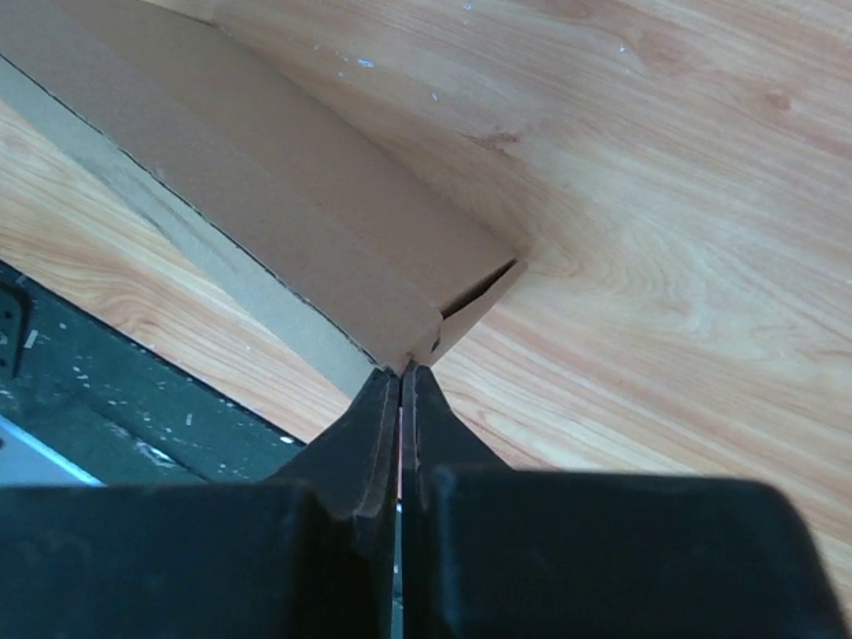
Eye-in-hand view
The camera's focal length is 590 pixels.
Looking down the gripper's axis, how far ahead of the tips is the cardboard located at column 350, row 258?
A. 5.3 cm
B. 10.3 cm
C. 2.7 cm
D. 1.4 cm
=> C
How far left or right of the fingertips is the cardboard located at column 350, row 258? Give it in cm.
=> 0.7 cm left.
